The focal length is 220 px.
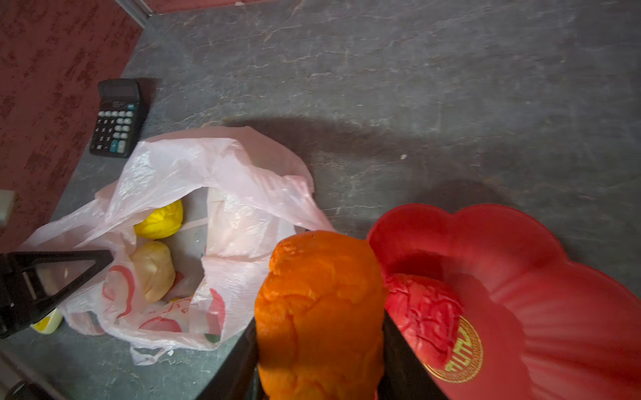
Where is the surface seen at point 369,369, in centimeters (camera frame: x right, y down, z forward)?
(1.7, 5.3, 7.2)

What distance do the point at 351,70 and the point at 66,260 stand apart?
1.411 ft

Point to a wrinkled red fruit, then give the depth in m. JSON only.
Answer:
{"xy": [423, 311], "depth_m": 0.184}

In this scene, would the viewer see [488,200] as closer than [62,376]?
Yes

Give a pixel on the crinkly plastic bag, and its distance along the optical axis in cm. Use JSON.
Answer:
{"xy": [222, 166], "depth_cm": 19.3}

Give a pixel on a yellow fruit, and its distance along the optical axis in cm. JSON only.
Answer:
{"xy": [159, 220], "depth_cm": 31.8}

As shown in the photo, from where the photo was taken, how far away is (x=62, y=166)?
510 mm

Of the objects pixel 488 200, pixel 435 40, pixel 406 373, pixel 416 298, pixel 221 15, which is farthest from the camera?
pixel 221 15

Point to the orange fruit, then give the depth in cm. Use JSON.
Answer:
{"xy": [319, 304], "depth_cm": 7.1}

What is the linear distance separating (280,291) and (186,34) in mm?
633

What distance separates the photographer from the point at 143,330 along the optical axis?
226 mm

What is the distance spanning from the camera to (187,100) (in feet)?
1.45

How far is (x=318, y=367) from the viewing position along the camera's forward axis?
0.226 ft

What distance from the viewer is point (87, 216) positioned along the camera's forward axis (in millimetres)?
241

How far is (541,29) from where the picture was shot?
11.07 inches

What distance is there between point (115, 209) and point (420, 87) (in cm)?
39.4

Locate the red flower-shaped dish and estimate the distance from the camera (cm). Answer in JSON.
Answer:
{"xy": [520, 259], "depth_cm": 20.3}

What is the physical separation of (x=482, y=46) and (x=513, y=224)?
235 millimetres

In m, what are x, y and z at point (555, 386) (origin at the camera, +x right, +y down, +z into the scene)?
(0.200, 0.151, 0.189)

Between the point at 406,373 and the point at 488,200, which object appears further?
the point at 488,200

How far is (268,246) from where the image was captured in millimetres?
223

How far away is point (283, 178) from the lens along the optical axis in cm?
15.4
